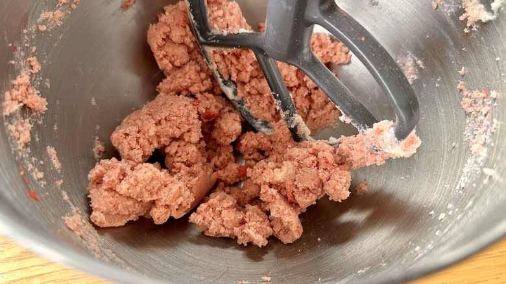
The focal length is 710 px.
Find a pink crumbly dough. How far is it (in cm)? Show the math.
Location: (23, 96)
Edge pixels: (5, 94), (45, 100)
Size in the image = √((45 − 5)² + (100 − 94)²) = 40 px
True size ≈ 1.9 cm
Distance = focal length × true size / size in the image = 710 × 1.9 / 40 = 33.7 cm
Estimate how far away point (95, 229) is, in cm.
33.1
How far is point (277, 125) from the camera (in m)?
0.398
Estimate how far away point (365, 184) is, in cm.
38.1
